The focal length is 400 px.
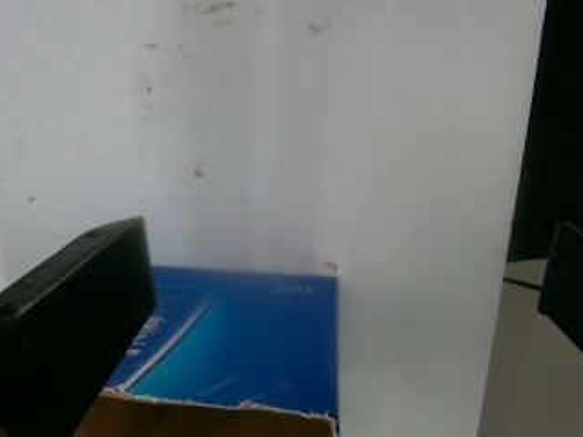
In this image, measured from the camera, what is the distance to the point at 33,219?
0.358 meters

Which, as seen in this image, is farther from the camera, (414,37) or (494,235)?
(494,235)

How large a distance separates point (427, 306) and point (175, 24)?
0.305 m

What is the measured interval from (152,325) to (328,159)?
0.577ft

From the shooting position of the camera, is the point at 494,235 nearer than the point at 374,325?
Yes

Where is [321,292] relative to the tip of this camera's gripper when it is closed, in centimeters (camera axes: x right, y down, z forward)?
(1.0, 5.1, 19.8)

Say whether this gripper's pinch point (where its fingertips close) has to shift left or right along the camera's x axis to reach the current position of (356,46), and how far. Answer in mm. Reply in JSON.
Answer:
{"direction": "right", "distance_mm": 34}

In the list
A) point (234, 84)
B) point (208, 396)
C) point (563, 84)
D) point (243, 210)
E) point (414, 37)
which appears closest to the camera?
point (208, 396)

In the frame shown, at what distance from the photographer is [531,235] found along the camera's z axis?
41.3 centimetres

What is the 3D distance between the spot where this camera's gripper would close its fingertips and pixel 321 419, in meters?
0.115

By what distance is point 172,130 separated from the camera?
32.2 centimetres

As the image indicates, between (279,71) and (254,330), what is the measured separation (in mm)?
189

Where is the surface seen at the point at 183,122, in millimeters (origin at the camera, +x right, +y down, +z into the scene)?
(-86, -76, 319)

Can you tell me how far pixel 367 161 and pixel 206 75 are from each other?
0.141 meters

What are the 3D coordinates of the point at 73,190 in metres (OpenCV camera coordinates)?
(-0.187, -0.024, 0.346)

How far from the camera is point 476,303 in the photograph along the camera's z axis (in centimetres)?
33.4

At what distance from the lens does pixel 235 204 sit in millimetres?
333

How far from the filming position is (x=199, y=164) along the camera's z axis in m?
0.327

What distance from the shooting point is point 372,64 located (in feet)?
0.956

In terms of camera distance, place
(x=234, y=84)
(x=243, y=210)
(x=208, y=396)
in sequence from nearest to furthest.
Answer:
1. (x=208, y=396)
2. (x=234, y=84)
3. (x=243, y=210)

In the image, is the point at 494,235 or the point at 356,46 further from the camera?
the point at 494,235

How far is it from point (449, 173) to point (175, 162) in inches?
8.68

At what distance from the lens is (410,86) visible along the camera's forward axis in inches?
11.52

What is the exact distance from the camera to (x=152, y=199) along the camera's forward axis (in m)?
0.340

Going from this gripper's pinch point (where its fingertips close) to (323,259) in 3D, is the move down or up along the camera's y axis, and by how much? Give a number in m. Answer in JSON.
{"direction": "down", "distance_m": 0.027}

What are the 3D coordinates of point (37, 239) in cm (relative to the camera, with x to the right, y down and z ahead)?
(-22.8, 1.9, 36.2)

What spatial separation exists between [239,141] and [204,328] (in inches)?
5.78
